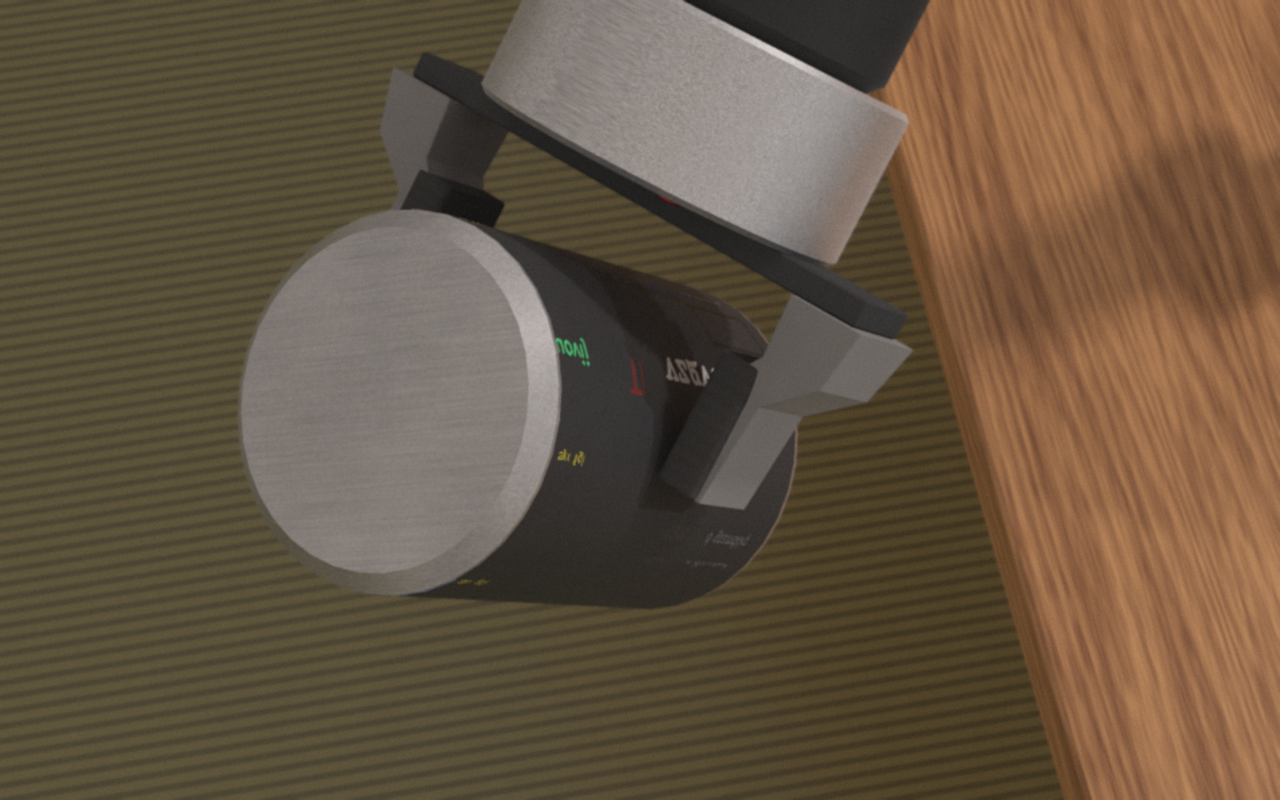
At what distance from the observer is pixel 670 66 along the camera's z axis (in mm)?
467

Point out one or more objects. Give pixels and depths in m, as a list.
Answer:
- can [490, 420]: 0.459 m

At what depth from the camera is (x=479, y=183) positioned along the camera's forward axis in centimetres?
54.2

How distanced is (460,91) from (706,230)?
68 mm

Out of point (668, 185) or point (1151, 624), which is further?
point (1151, 624)

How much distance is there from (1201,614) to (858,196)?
0.421 m

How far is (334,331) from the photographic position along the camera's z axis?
478 millimetres

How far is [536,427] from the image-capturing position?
455mm

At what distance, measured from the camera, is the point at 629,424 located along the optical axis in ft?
1.574

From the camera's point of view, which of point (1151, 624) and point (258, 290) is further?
point (258, 290)

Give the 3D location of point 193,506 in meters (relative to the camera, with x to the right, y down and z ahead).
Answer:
(-0.295, 0.070, 1.647)

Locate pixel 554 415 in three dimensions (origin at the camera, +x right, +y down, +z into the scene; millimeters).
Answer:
(-16, 3, 456)

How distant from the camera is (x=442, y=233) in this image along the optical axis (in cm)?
46.9

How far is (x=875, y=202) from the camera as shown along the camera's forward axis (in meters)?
1.770

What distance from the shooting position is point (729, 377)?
48.5 centimetres

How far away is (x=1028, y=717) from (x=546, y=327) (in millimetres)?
1169

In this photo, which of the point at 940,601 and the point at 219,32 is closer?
the point at 940,601

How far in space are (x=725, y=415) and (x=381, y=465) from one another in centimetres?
6.8
